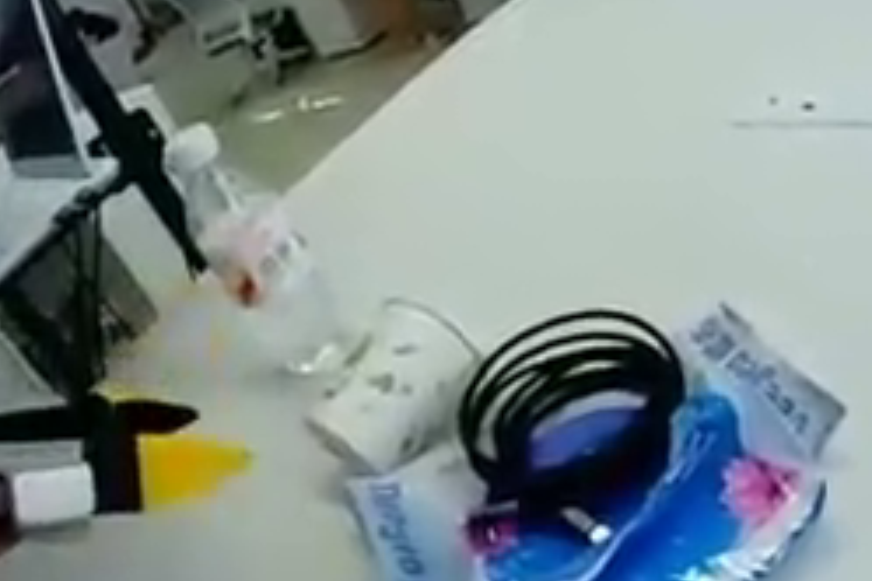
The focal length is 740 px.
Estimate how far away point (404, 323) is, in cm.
37.5
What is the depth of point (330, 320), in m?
0.480
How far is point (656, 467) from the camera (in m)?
0.288
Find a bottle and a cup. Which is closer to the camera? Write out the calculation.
Bottle: pixel (264, 267), depth ~ 43.7 cm
Cup: pixel (397, 390), depth ~ 36.1 cm
Compare the depths: 36.1 < 43.7
Closer: cup
